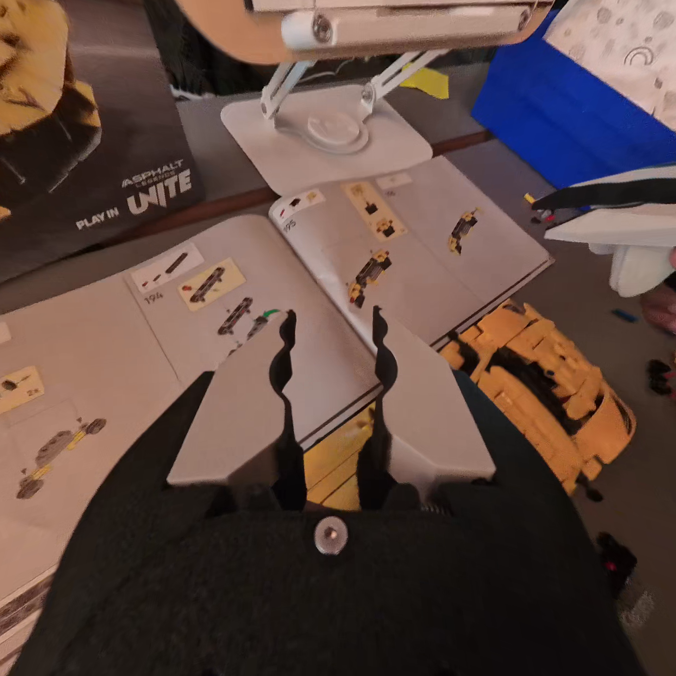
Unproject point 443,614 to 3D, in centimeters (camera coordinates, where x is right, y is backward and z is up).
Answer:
(1.5, -4.1, -4.0)

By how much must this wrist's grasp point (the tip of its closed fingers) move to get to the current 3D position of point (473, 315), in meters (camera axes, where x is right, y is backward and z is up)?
(0.125, -0.109, 0.006)

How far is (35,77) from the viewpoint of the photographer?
149mm

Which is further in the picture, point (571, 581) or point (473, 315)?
point (473, 315)

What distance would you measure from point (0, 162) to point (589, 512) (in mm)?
449

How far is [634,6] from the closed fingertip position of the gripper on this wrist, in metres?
0.554

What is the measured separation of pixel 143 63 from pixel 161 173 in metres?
0.066

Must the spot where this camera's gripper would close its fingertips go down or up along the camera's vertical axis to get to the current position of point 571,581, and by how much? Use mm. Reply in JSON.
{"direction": "down", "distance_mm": 55}

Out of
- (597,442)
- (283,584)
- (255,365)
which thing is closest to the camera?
(283,584)

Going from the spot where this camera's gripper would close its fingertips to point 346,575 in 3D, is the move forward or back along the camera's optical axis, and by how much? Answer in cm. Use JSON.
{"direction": "back", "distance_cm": 10.8}

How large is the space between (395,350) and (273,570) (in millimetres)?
73

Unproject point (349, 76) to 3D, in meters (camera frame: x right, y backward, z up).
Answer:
(0.022, -0.539, 0.498)

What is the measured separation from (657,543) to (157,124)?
1.567 ft

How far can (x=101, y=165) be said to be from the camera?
19.5 centimetres

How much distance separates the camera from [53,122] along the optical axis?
0.541 feet

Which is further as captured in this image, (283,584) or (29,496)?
(29,496)

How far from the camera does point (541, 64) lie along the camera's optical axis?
0.330 metres

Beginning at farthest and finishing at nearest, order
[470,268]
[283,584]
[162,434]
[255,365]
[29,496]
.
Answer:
[470,268] > [29,496] > [255,365] > [162,434] > [283,584]

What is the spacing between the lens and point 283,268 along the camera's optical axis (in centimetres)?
23.4

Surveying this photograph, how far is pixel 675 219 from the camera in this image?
0.155 metres

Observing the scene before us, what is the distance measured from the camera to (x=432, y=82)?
1.453 ft

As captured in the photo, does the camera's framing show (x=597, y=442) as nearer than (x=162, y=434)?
No

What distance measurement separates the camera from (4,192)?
6.72 inches

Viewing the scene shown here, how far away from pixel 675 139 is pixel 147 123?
47.0 cm

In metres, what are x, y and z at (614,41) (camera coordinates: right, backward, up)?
(0.337, -0.345, 0.361)

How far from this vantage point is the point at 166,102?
0.641 feet

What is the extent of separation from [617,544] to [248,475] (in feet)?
0.911
